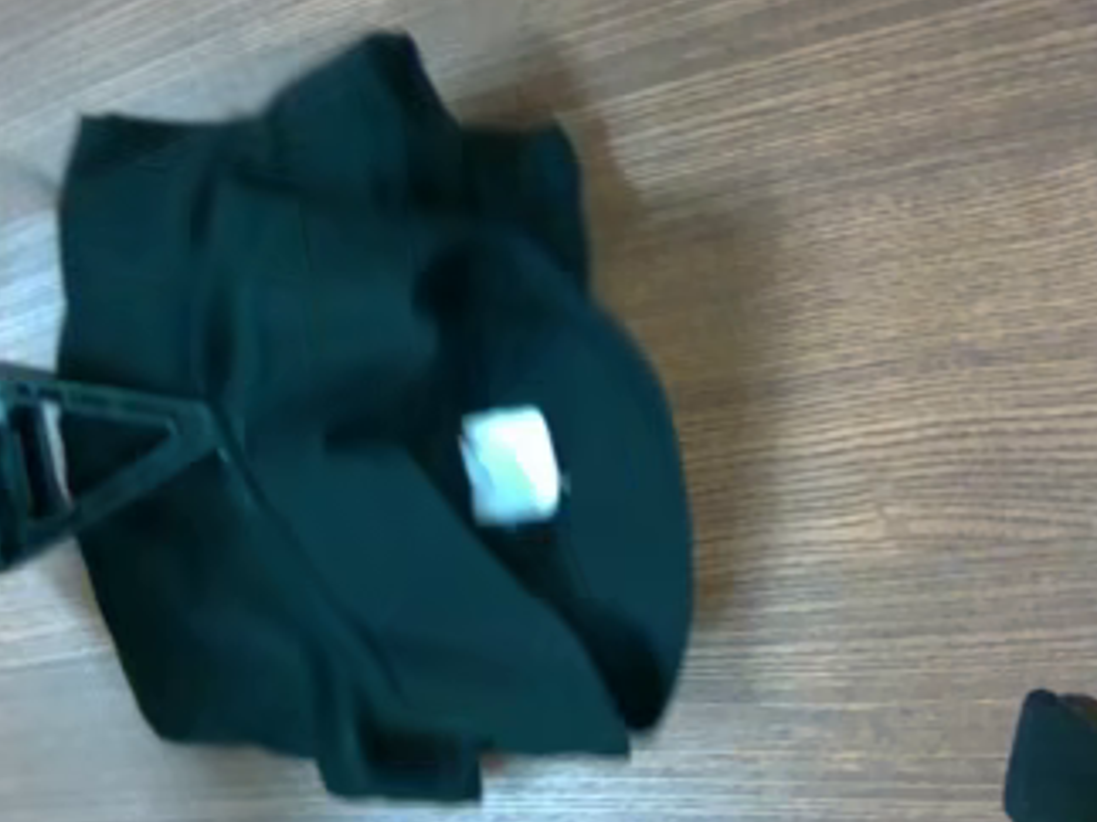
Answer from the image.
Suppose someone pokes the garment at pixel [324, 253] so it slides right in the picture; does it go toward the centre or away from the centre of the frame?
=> Toward the centre.
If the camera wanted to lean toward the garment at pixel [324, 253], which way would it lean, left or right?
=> Left.
